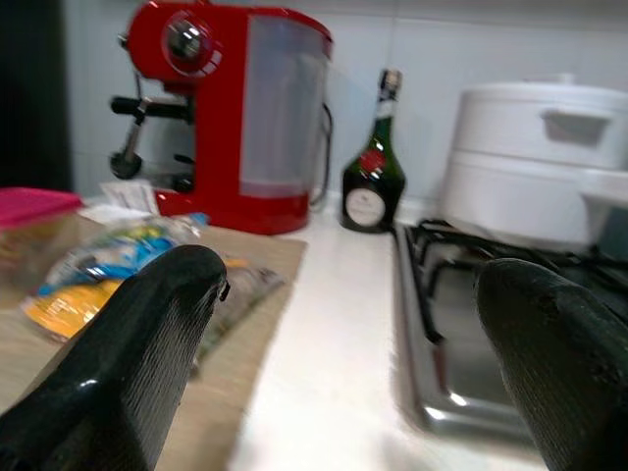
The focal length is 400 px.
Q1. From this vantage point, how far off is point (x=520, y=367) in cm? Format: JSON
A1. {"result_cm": 8.2}

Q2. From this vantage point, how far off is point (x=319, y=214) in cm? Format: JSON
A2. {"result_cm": 67.1}

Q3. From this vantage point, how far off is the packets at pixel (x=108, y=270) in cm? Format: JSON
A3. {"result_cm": 27.1}

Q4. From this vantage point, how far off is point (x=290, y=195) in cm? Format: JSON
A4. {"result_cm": 53.5}

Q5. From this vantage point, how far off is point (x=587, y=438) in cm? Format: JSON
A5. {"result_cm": 6.4}

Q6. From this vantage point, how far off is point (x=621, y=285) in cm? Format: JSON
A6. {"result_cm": 40.4}

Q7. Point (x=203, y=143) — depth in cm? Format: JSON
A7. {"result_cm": 50.1}

